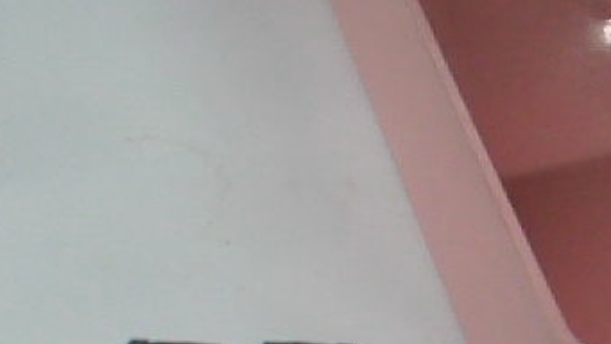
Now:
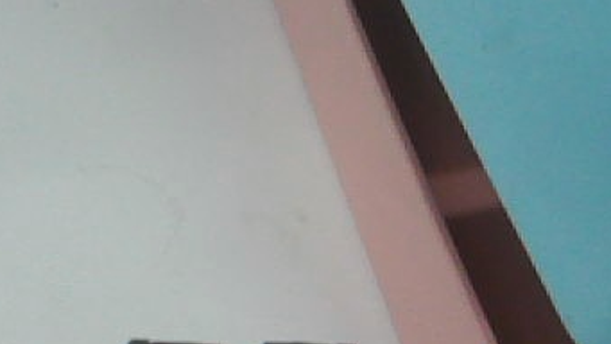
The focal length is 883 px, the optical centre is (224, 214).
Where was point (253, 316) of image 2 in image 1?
[301, 282]
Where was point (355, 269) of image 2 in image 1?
[405, 235]
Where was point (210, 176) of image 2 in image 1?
[256, 144]
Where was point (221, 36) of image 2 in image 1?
[264, 2]
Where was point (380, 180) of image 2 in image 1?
[431, 142]
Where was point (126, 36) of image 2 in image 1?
[169, 5]
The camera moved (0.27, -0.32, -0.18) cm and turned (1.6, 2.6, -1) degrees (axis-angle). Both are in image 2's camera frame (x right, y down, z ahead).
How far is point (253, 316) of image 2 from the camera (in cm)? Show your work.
Same point in image 1: (301, 282)
Lens distortion: small
Corrected for the turn = (301, 282) rotated by (-1.6, -2.6, 1) degrees = (259, 308)
Disparity in y = 308 - 316 = -8 px, too small to triangulate
Depth ~ 34.3 cm
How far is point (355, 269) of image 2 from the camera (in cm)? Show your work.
Same point in image 1: (405, 235)
Lens distortion: small
Corrected for the turn = (405, 235) rotated by (-1.6, -2.6, 1) degrees = (363, 262)
Disparity in x = 363 - 355 = 8 px, too small to triangulate
Depth ~ 35.2 cm
